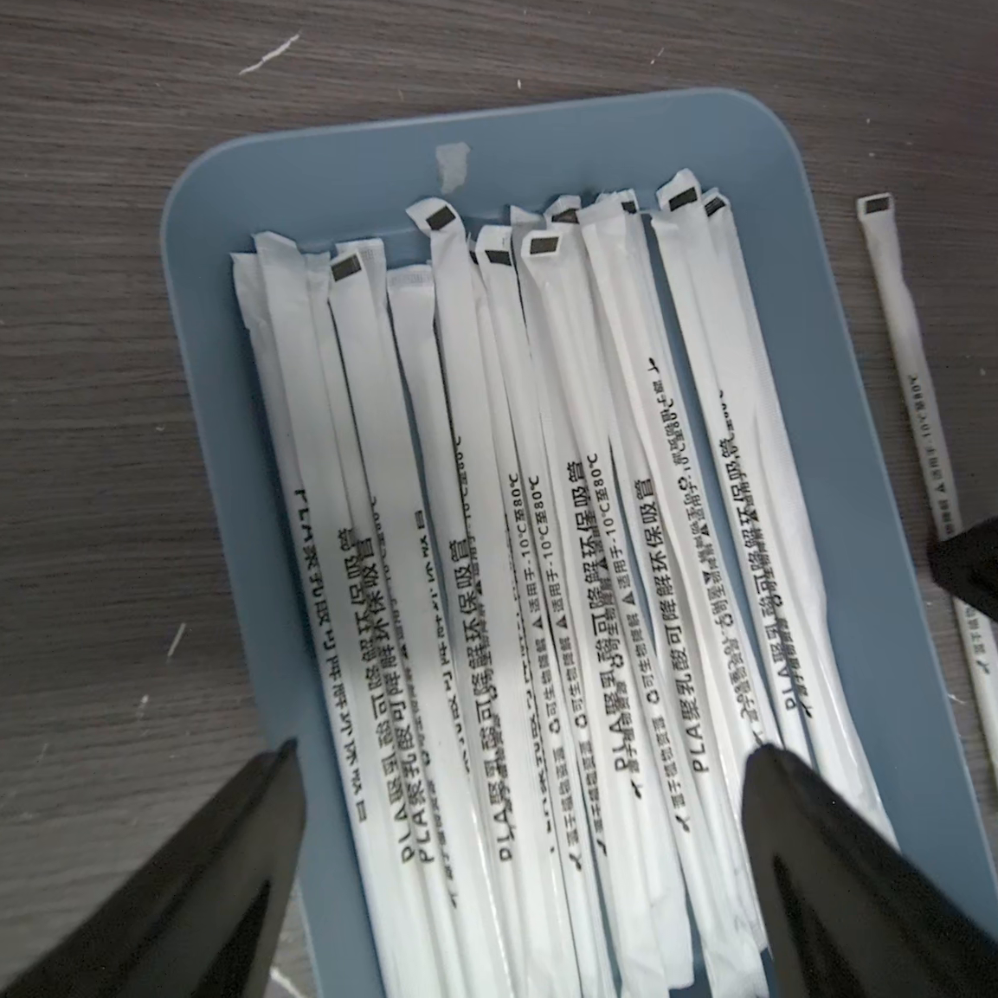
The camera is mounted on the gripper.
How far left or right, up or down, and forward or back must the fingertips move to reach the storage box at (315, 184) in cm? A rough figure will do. left 5 centimetres, then up 8 centimetres, then forward 12 centimetres
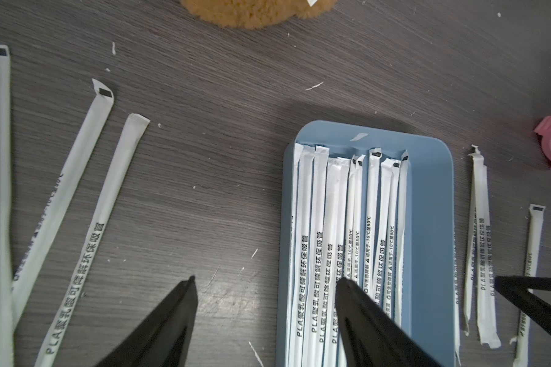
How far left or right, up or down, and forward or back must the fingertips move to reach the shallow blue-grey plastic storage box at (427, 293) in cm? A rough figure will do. right 18 centimetres, then down 12 centimetres, then forward 9 centimetres
